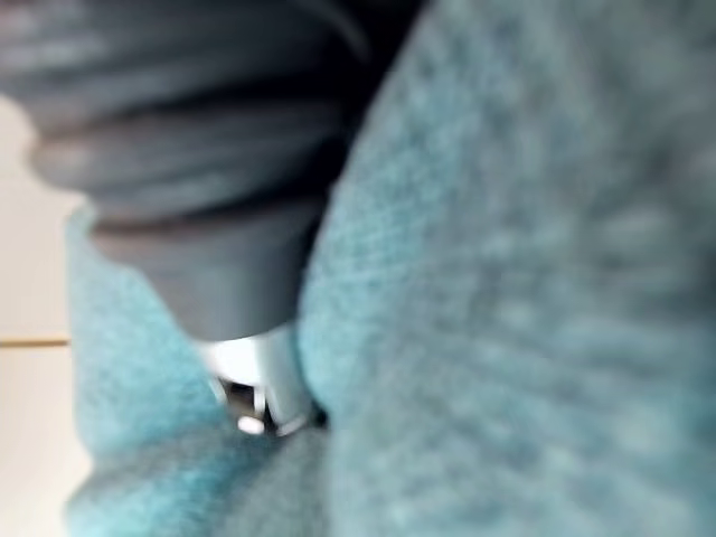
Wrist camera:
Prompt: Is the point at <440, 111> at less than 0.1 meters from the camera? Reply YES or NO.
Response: YES.

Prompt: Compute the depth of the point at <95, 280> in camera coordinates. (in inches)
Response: Somewhere near 3.4 inches.

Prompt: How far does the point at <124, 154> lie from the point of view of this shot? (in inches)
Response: I'd estimate 2.1 inches.

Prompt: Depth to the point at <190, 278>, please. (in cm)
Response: 7.1 centimeters from the camera.

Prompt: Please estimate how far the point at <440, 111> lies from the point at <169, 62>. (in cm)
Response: It comes to 3.7 centimeters.

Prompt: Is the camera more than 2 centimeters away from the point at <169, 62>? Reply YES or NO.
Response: YES.

